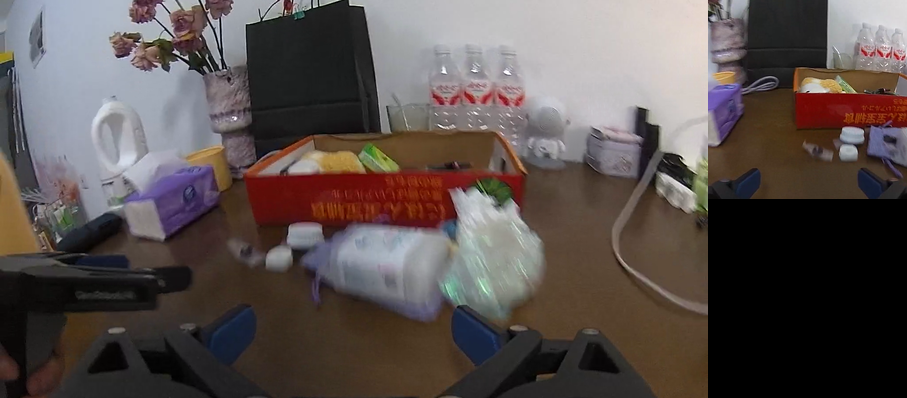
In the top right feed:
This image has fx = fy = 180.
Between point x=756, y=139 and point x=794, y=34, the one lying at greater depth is point x=794, y=34.
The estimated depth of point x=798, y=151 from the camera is 26.0 centimeters.
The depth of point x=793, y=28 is 51.1 centimeters.
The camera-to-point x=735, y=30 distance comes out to 51.9 centimeters.
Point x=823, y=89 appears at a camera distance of 39.1 centimeters.
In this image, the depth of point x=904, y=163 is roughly 21.4 centimeters.
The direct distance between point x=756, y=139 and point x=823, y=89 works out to 18.3 centimeters.
